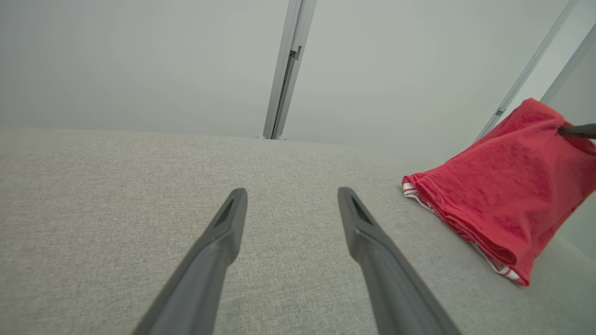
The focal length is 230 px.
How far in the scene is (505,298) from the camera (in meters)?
0.223

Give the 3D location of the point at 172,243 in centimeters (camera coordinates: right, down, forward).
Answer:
(-9.8, 5.1, 17.5)

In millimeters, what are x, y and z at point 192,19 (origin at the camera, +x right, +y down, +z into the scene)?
(-229, -341, 480)

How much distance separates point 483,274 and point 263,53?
60.6cm

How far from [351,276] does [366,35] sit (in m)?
0.674

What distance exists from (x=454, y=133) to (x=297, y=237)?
1.095m

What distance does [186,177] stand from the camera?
246 millimetres

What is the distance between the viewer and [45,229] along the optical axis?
0.515ft

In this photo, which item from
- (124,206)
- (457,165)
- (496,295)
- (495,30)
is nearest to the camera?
(124,206)

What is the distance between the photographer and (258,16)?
52.2cm

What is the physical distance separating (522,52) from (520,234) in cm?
104.7

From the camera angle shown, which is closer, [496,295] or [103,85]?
[496,295]

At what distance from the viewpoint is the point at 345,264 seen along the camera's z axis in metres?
0.201

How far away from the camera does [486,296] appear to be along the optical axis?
217 mm

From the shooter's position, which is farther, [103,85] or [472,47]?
[472,47]

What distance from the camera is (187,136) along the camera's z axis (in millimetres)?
335

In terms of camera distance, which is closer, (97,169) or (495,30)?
(97,169)

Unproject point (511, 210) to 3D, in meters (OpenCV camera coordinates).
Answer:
(0.257, 0.040, 0.267)

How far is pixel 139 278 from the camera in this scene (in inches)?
5.80

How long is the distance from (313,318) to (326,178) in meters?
0.187

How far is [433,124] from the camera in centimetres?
93.7

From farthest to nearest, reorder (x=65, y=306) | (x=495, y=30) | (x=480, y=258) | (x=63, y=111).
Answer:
(x=495, y=30), (x=63, y=111), (x=480, y=258), (x=65, y=306)

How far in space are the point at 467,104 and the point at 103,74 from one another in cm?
121.7
